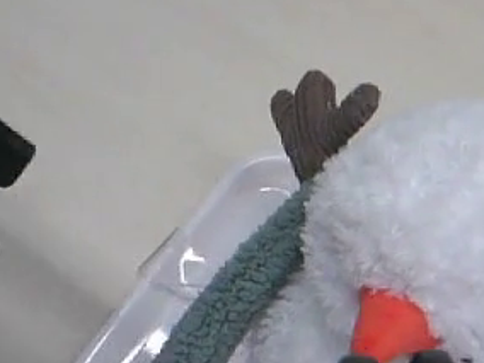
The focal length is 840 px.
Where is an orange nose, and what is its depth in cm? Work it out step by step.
Pixel: (392, 326)
Opposite edges: (356, 322), (432, 335)
Size in pixels = √((432 - 356)² + (335 - 322)²) = 77 px
True size ≈ 2.4 cm
Distance from the camera = focal length · true size / size in pixels = 840 · 2.4 / 77 = 26.2 cm
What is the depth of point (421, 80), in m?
0.506
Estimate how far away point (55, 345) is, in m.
0.435
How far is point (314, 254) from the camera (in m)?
0.300
